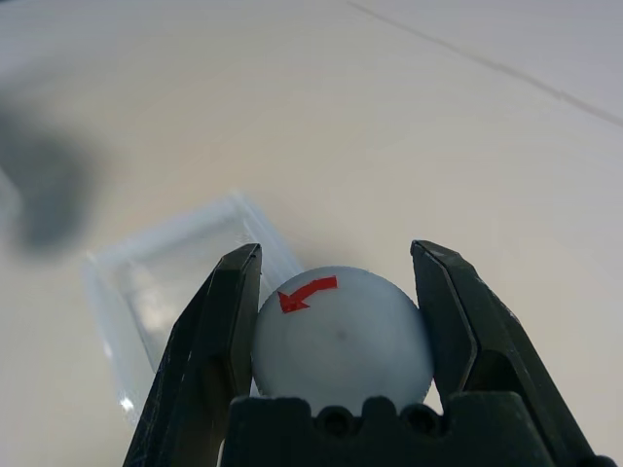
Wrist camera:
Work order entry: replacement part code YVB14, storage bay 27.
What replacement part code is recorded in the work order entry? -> YVB14
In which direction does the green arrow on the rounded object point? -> The arrow is red, and it points left and slightly downward.
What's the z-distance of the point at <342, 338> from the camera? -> From the lens, the point at <342, 338> is about 97 millimeters away.
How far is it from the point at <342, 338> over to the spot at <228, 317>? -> In the real scene, the point at <342, 338> and the spot at <228, 317> are separated by 30 millimeters, point to point.
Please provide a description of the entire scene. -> A black two-jaw gripper holds a pale, rounded object marked with a red arrow above a light-coloured surface. A clear, square-edged container rests behind it, and a blurred grey shape or shadow appears at the left. A thin line crosses the surface at the upper right.
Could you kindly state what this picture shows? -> The picture shows a pale, rounded object held between the dark jaws of a gripper, with a transparent container on the light surface behind it.
